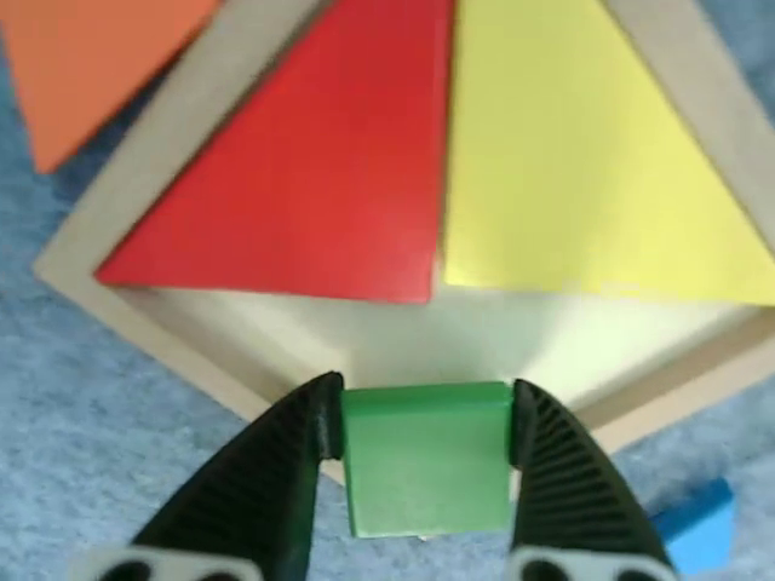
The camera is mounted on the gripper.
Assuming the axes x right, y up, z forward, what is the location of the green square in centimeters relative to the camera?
(0.5, -3.1, 11.0)
